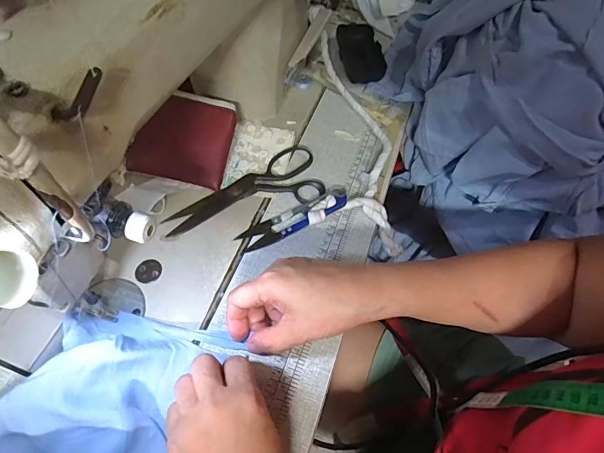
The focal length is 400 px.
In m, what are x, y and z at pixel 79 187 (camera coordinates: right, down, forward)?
(-0.124, -0.022, 0.219)

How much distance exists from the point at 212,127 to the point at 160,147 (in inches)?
2.34

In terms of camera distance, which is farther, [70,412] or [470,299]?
[470,299]

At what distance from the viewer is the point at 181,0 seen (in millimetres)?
262

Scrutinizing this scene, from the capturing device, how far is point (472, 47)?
0.435m

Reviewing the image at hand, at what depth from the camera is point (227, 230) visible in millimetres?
401

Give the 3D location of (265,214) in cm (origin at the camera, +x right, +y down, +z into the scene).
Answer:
(-3.9, -1.2, 41.9)

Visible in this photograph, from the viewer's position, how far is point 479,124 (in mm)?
415

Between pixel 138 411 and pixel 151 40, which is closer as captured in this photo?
pixel 151 40

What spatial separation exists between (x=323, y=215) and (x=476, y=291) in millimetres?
156

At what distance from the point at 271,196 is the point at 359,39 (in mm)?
306

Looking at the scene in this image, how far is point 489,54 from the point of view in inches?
16.01

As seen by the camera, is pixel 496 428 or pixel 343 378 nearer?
pixel 496 428

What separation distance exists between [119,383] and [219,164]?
8.68 inches

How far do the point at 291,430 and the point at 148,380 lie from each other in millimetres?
119

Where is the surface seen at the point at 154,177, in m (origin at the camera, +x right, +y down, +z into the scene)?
(-0.161, -0.053, 0.432)

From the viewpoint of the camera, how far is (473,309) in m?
0.320

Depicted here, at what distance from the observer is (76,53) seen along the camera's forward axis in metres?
0.210

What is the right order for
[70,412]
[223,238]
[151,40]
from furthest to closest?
[223,238]
[70,412]
[151,40]

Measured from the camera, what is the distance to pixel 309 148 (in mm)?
464

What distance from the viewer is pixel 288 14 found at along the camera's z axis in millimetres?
430

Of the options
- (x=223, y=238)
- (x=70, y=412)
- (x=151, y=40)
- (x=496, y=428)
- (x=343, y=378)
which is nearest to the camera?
(x=151, y=40)

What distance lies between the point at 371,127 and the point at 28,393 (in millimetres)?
419
